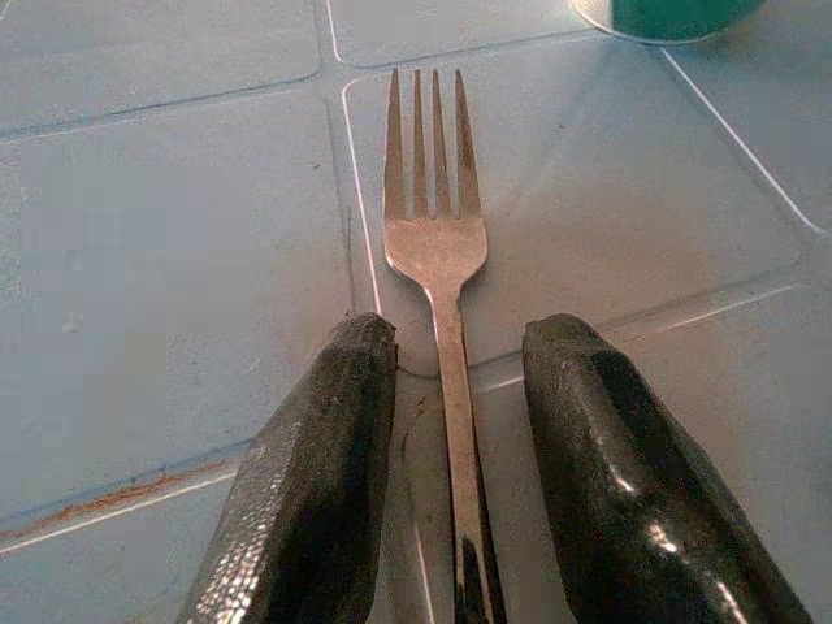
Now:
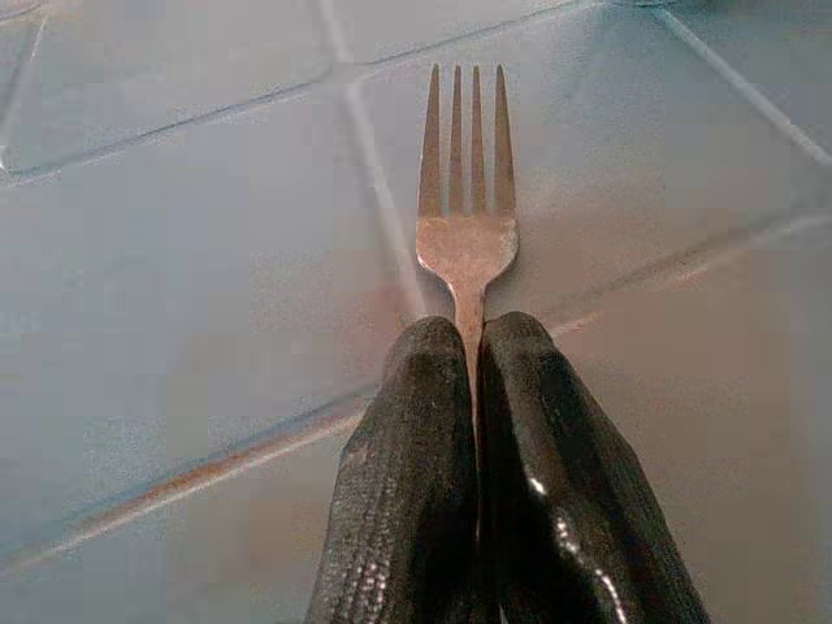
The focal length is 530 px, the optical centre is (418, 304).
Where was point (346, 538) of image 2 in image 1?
on the gripper
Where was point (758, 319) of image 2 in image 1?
out of view
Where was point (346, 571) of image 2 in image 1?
on the gripper
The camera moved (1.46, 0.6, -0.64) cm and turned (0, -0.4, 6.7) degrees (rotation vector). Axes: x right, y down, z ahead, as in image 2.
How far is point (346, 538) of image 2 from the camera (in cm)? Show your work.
Match in image 1: it moves with the camera, so can't triangulate
Depth by eye: about 5.6 cm
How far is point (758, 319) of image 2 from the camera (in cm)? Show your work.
Match in image 1: out of view, so can't triangulate
Depth by eye: about 10.8 cm
